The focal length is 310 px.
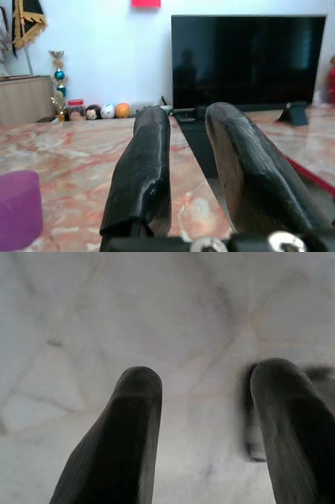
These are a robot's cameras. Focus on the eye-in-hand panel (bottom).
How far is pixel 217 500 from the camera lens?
655 millimetres

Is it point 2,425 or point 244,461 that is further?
point 2,425

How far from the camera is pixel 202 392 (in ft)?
2.068

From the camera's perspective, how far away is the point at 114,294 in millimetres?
632

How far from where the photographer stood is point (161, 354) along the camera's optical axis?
0.633 meters

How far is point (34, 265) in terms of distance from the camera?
64.8 cm

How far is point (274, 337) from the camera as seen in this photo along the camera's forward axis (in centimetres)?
59.7

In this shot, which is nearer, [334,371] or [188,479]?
[334,371]

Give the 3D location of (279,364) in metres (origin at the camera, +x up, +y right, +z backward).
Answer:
(0.004, 0.037, -0.099)

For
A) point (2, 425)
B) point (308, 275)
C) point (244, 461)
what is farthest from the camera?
point (2, 425)

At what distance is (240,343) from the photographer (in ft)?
1.994

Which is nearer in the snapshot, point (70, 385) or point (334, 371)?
point (334, 371)

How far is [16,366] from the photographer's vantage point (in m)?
0.682

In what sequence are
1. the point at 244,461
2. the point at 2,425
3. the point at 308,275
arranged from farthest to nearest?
the point at 2,425
the point at 244,461
the point at 308,275

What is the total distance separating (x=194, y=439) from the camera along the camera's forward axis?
0.645 meters

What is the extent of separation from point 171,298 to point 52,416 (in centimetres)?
36.0

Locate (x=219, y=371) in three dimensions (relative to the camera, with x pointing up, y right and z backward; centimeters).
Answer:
(1.3, 10.6, -62.0)

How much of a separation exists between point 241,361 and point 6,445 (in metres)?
0.547

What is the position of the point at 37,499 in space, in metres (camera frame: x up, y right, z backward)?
(-0.273, -0.291, -0.719)

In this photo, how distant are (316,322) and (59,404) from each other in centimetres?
56.0

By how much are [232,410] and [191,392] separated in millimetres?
93

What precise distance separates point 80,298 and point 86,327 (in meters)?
0.062

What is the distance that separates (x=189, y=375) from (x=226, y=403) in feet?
0.315
